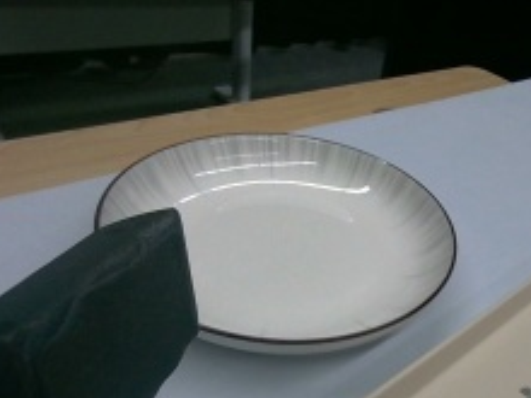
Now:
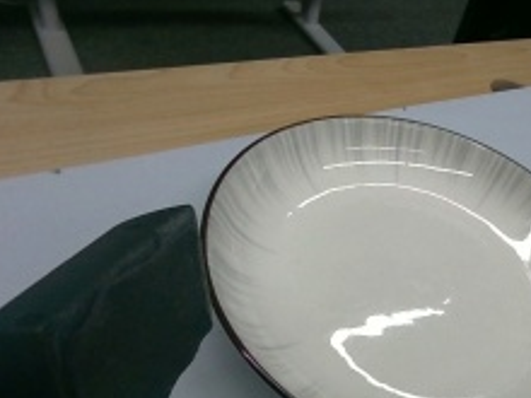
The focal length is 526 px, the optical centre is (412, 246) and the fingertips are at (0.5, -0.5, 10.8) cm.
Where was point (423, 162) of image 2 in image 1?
[293, 163]
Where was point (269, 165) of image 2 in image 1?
[157, 174]
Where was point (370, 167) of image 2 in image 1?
[247, 170]
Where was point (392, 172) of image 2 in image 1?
[267, 172]
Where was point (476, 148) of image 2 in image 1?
[335, 148]
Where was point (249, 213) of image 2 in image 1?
[141, 209]
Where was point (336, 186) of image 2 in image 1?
[218, 186]
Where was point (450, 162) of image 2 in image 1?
[315, 161]
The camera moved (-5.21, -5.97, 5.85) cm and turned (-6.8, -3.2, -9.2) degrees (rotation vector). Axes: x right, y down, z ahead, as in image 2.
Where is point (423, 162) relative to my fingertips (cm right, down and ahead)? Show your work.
In image 1: (293, 163)
Lens distortion: small
Corrected for the turn = (293, 163) rotated by (6.8, 3.2, 9.2) degrees = (341, 83)
Parallax in x = 341 - 423 = -82 px
Pixels from centre = 341 - 412 = -71 px
Depth = (focal length · move right - pixels from centre · move ahead) / parallax = (526 · (-5.21) - (-71) · 5.85) / (-82) = (-2740.46 - (-415.35)) / (-82) = -2325.11 / (-82) = 28.4 cm
Right of the camera = (x - centre x) · depth / focal length = (423 - 412) · 28.4 / 526 = 0.6 cm
Down from the camera = (y - centre y) · depth / focal length = (162 - 246) · 28.4 / 526 = -4.5 cm
Offset = (right, down, depth) - fingertips = (0.6, -4.5, 28.4) - (0.5, -0.5, 10.8) = (0.1, -4.0, 17.6) cm
Between the fingers? no
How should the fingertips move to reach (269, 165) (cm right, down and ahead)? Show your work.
In image 1: (157, 174)
Lens distortion: small
Corrected for the turn = (157, 174) rotated by (6.8, 3.2, 9.2) degrees = (205, 74)
Parallax in y = 74 - 165 = -91 px
Pixels from centre = 74 - 246 = -172 px
Depth = (focal length · move down - pixels from centre · move ahead) / parallax = (526 · (-5.97) - (-172) · 5.85) / (-91) = (-3140.22 - (-1006.2)) / (-91) = -2134.02 / (-91) = 23.5 cm
Right of the camera = (x - centre x) · depth / focal length = (269 - 412) · 23.5 / 526 = -6.4 cm
Down from the camera = (y - centre y) · depth / focal length = (165 - 246) · 23.5 / 526 = -3.6 cm
Offset = (right, down, depth) - fingertips = (-6.4, -3.6, 23.5) - (0.5, -0.5, 10.8) = (-6.9, -3.1, 12.7) cm
Between the fingers? no
